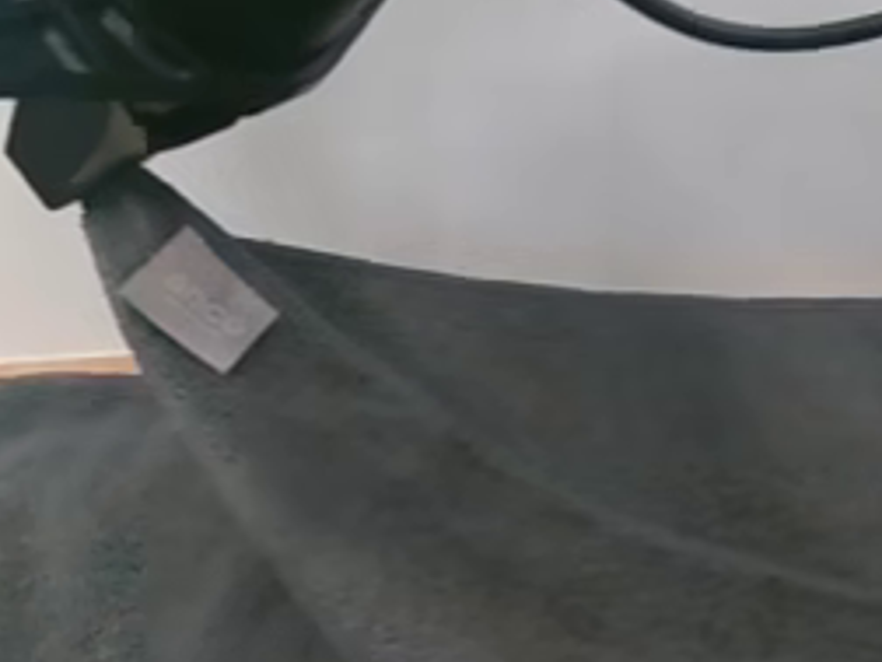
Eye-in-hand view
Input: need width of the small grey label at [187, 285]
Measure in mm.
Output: 21 mm
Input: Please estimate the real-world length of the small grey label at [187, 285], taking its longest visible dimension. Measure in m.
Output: 0.033 m
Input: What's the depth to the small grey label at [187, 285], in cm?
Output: 33.2 cm
